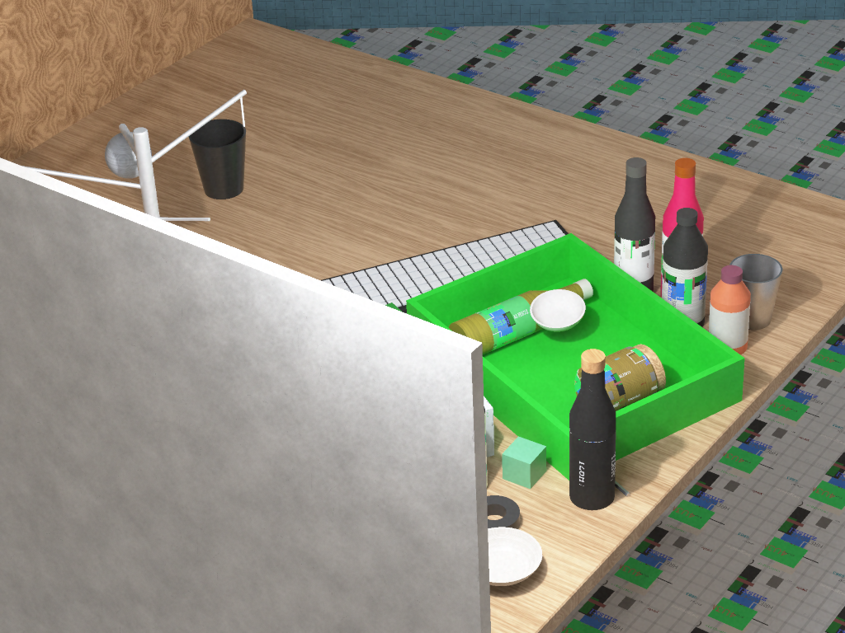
1. Please tell me the depth of the bowl near [557, 310] as seen from the camera. (in metres) Answer in JSON.
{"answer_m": 2.94}
2. the cup near [220, 157] further than 2 m from cam
Answer in JSON.
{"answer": true}
3. Could you check if the bottle near [686, 267] is closer to the camera than 5 m? Answer in JSON.
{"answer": true}
4. Where along the depth axis is the cube near [524, 462], counting from the camera in metres? Answer in JSON.
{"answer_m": 2.66}
